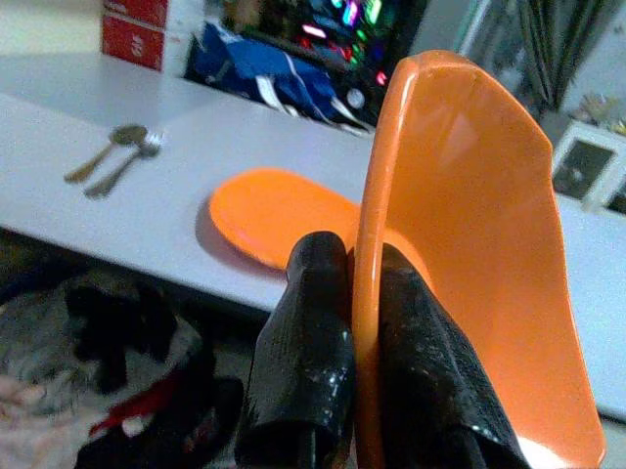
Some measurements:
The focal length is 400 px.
| point [448, 174] camera distance (m) | 0.15 |
| depth of point [275, 79] (m) | 0.93 |
| point [49, 430] farther than point [351, 327] by (m) | 0.51 |
| point [152, 253] vs point [164, 129] closest | point [152, 253] |
